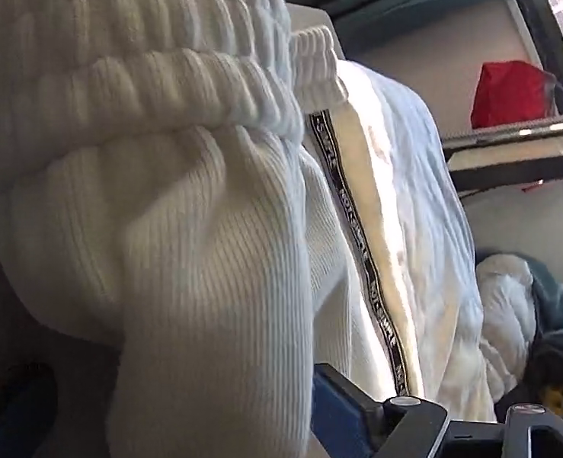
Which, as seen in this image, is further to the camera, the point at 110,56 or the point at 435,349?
the point at 435,349

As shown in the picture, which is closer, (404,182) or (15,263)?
(15,263)

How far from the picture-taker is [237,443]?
0.10 m

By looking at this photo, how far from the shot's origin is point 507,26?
5.036ft

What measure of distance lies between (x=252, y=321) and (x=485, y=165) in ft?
3.08

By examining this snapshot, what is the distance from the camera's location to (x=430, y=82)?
5.434 feet

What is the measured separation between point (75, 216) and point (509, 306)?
1.32 m

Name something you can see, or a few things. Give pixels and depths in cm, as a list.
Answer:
- waistband (116, 43): 9.8 cm

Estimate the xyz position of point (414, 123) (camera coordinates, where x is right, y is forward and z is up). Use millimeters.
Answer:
(147, 605, 113)

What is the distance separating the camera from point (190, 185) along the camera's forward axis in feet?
0.33

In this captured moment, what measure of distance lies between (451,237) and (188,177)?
0.55 metres

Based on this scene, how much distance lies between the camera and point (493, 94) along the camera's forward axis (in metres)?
1.39

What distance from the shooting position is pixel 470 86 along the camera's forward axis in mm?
1606

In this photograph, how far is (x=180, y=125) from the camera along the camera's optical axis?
101mm

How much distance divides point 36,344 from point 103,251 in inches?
1.74

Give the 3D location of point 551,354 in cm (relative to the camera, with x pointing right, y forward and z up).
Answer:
(70.5, 132.7, -31.1)

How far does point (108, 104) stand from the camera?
0.10m
